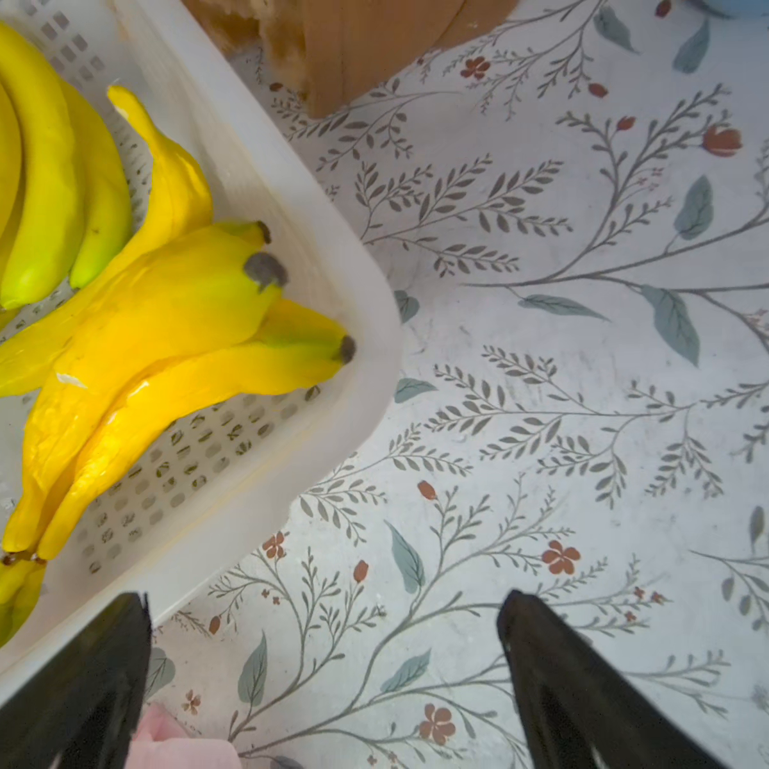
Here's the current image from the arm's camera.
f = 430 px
(1) What's the depth to the cloth @ (651, 401)?
Solution: Roughly 196 mm
(2) What's the horizontal offset of the cloth @ (651, 401) from the tool tip in this view?
Solution: 146 mm right
